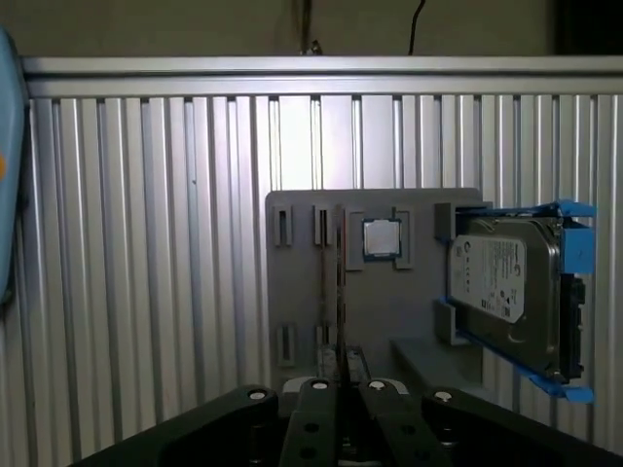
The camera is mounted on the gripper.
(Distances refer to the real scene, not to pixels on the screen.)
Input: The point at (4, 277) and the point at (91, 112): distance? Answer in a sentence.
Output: I'd say 6.4 inches.
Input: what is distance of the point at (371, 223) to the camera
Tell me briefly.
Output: Roughly 13.7 inches from the viewpoint.
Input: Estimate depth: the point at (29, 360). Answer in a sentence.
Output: I'd say 14.1 inches.
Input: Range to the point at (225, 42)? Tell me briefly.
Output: 39.9 inches or so.
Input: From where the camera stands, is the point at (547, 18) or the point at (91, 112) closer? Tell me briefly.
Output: Should be the point at (91, 112).
